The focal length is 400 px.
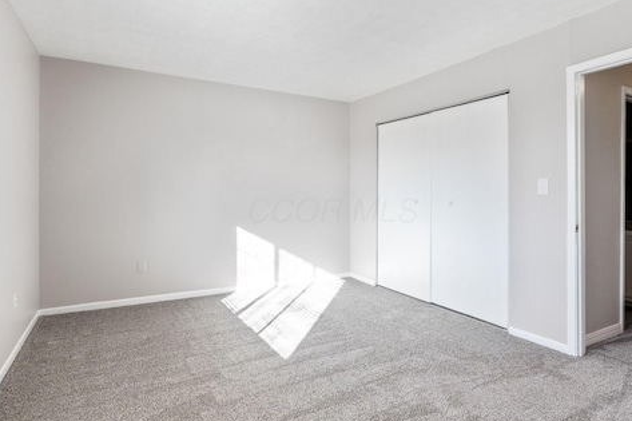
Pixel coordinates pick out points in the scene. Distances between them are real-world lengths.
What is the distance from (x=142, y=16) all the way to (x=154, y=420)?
2.67m

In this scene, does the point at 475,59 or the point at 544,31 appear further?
the point at 475,59

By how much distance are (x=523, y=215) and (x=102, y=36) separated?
3.77 m

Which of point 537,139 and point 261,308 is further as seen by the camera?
point 261,308

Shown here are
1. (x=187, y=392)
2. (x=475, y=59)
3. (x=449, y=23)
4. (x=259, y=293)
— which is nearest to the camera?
(x=187, y=392)

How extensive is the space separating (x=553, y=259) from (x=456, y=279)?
1.10 meters

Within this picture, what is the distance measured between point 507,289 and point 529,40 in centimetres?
208

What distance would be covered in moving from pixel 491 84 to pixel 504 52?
276mm

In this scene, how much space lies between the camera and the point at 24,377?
8.62 ft

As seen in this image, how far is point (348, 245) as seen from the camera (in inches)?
220

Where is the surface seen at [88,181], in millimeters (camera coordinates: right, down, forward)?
(-2262, -294, 4074)

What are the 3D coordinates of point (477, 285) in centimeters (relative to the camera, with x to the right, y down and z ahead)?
(154, 71, 371)

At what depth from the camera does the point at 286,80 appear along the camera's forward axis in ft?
14.9

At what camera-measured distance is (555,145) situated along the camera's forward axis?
2939 mm

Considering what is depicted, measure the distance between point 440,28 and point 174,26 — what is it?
205cm

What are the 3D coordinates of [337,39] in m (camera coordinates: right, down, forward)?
(0.18, -1.43, 3.31)

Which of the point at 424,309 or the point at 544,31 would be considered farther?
the point at 424,309

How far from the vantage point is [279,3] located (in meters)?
2.69

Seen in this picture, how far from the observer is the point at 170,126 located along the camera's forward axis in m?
4.41

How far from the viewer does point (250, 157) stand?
485 cm

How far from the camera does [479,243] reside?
3685mm

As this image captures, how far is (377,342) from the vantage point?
10.4ft

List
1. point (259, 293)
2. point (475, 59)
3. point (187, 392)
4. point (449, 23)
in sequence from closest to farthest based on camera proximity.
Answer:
point (187, 392)
point (449, 23)
point (475, 59)
point (259, 293)
